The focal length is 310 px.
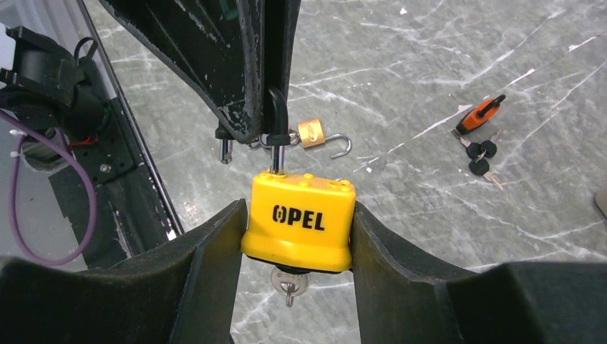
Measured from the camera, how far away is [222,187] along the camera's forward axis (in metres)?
0.421

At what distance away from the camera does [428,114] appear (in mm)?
436

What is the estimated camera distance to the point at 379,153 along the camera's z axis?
0.425 m

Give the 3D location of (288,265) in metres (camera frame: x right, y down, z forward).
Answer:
(-0.009, 0.040, 0.131)

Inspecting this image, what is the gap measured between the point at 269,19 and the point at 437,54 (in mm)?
409

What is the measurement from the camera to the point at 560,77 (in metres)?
0.442

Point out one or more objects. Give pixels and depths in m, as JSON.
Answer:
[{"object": "shackle", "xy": [275, 115], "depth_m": 0.132}, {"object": "key", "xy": [290, 285], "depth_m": 0.138}]

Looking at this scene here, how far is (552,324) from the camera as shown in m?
0.030

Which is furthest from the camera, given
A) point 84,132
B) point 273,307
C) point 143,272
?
point 84,132

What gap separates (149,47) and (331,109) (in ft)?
1.109

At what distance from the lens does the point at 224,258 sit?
0.357 ft

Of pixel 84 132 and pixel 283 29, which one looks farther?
pixel 84 132

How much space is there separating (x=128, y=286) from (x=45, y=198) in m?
0.495

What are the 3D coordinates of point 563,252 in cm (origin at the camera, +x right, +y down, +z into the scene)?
(32.1, 10.3, 38.6)

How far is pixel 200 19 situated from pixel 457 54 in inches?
17.51

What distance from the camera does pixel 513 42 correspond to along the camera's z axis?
17.99 inches

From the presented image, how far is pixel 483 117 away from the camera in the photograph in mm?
384

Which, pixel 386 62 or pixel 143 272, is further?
pixel 386 62
